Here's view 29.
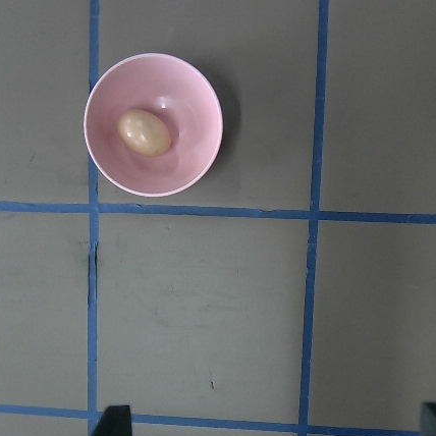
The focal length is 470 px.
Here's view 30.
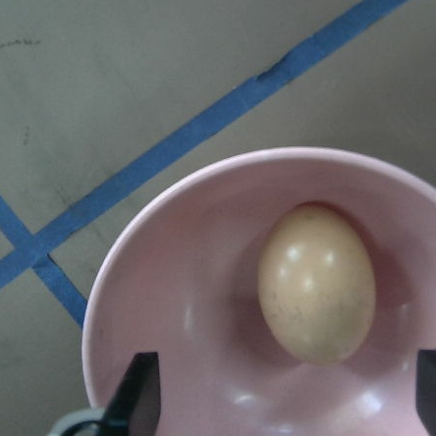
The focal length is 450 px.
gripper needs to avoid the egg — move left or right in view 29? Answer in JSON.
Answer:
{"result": "right"}
